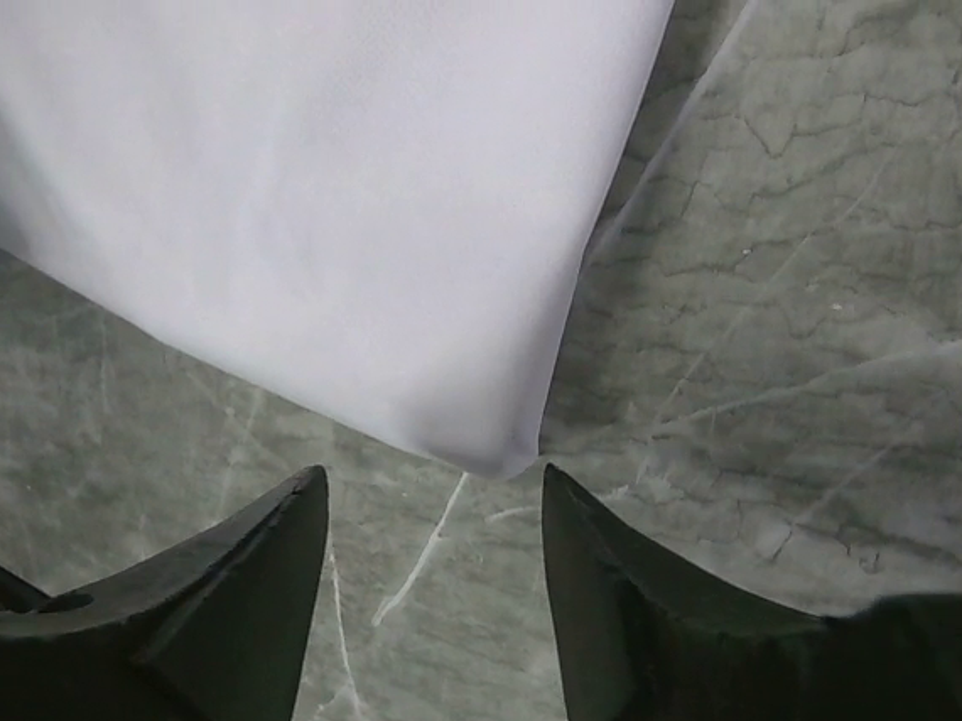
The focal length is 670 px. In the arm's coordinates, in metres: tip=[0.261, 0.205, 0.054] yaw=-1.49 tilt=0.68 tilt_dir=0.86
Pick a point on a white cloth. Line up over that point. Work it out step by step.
White cloth: at (338, 198)
Spot straight below the gripper: (474, 449)
Offset right in the image ≈ -0.036 m
Offset up in the image ≈ 0.058 m
Image right, in the arm's axes = (cos(yaw), sin(yaw)) = (cos(-1.49), sin(-1.49)) = (0.081, -0.997)
Image up, in the arm's axes = (-sin(yaw), cos(yaw)) = (0.997, 0.081)
Move = offset right * image right + offset up * image up = -0.036 * (0.081, -0.997) + 0.058 * (0.997, 0.081) = (0.055, 0.041) m
Goal = tip + move = (0.261, 0.205) + (0.055, 0.041) = (0.316, 0.246) m
Length of the move = sqrt(0.055^2 + 0.041^2) = 0.069 m
Lined up to begin with (within 0.02 m)? 0.069 >= 0.02, so no
